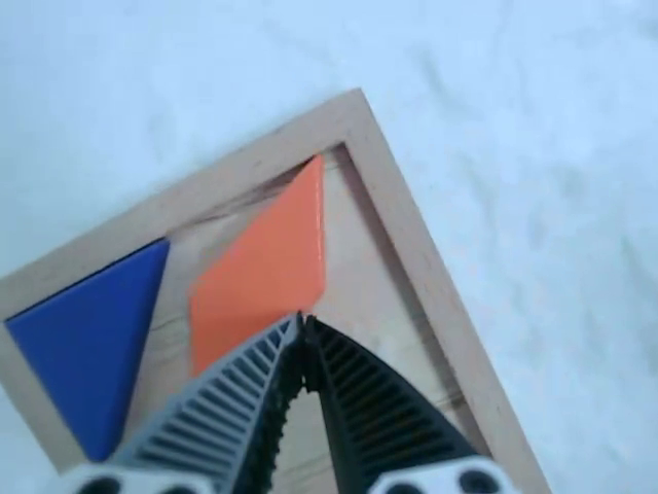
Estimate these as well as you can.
What's the camera depth reading for the blue triangle at (87, 340)?
11.8 cm.
The wooden tray at (411, 237) — depth?
11.3 cm.
What's the camera depth reading for pixel (364, 135)?
10.9 cm.
Work out how far pixel (73, 435) is from the camera's viewpoint.
12.5 cm.
Please tell me the depth of pixel (634, 124) as seen from the camera.
10.7 cm.
Distance of the wooden tray at (411, 237) relative to pixel (618, 328)?
5.9 cm.
How far back from the lens is pixel (618, 328)?
12.0 cm.
